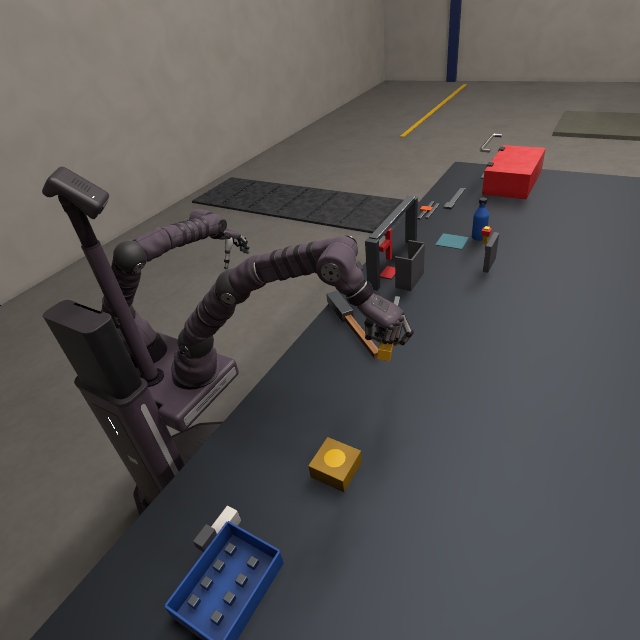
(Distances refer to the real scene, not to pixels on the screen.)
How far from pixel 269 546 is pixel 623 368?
4.079 feet

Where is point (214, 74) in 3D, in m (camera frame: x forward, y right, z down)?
(5.284, -1.193, -2.776)

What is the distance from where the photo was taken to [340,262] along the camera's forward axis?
100.0 cm

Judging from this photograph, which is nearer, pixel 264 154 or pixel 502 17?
pixel 264 154

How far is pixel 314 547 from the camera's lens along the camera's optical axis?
117.0cm

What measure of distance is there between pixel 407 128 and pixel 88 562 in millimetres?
6190

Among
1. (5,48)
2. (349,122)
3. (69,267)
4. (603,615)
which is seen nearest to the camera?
(603,615)

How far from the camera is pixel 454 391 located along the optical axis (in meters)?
1.523

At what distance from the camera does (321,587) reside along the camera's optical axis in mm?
1094

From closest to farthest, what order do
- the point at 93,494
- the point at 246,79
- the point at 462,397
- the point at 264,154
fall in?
the point at 462,397
the point at 93,494
the point at 246,79
the point at 264,154

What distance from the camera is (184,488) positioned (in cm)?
134.3

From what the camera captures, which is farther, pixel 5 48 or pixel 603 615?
pixel 5 48

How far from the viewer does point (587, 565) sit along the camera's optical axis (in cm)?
107.1

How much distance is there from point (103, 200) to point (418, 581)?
1.247 meters

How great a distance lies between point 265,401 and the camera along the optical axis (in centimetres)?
157.6

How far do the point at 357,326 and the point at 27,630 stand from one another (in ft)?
5.930

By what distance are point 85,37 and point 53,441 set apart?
3391mm

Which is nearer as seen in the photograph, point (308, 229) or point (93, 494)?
point (93, 494)

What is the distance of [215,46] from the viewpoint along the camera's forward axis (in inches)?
204.75

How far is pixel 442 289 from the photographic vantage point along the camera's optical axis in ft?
6.473

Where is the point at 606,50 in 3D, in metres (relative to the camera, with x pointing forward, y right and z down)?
(7.033, 4.312, -4.057)

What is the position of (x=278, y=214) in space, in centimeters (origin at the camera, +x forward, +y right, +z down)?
(465.8, -41.4, -105.2)

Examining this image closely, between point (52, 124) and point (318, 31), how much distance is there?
173.96 inches
